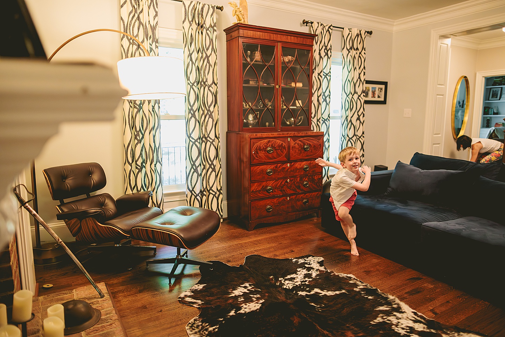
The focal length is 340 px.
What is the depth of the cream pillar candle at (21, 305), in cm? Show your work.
Edge pixels: (23, 289), (21, 322)
Physical span ≈ 8.5 cm
Span in pixels = √((23 − 21)² + (322 − 289)²) = 33 px
Distance = focal length × physical span / span in pixels = 340 × 8.5 / 33 = 87.6 cm
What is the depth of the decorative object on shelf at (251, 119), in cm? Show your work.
Edge pixels: (250, 110), (250, 127)
Physical span ≈ 18.1 cm
Span in pixels = 127 − 110 = 17 px
Distance = focal length × physical span / span in pixels = 340 × 18.1 / 17 = 362.0 cm
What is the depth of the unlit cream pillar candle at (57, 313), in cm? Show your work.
Edge pixels: (47, 308), (64, 325)
Physical span ≈ 8.6 cm
Span in pixels = √((64 − 47)² + (325 − 308)²) = 24 px
Distance = focal length × physical span / span in pixels = 340 × 8.6 / 24 = 121.8 cm
